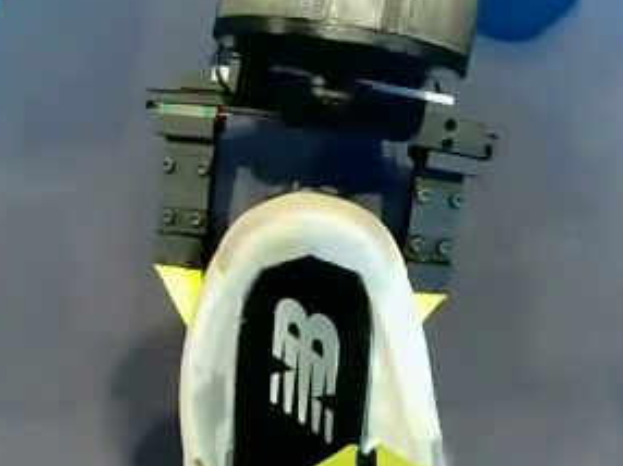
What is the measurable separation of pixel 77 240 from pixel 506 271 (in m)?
0.239

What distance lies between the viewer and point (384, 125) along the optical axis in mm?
159

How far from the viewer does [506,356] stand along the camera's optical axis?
0.230m

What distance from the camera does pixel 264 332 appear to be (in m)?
0.190

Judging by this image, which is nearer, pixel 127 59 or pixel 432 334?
pixel 432 334

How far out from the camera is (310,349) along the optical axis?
18.9cm

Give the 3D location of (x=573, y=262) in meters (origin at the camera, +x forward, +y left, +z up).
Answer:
(0.246, -0.158, -0.016)

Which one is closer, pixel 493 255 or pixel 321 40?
pixel 321 40

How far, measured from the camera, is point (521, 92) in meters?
0.272

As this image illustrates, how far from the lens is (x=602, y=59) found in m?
0.288

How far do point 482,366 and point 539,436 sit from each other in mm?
57

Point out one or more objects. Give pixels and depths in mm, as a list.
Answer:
- black insole [303, 371]: 188 mm

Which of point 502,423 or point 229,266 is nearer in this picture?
point 229,266

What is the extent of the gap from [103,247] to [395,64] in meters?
0.188

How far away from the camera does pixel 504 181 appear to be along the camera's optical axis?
0.836ft

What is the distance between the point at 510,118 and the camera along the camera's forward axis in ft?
0.873

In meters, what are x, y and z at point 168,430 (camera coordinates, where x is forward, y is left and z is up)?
(0.211, 0.075, -0.097)

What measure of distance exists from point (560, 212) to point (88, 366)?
0.286 metres
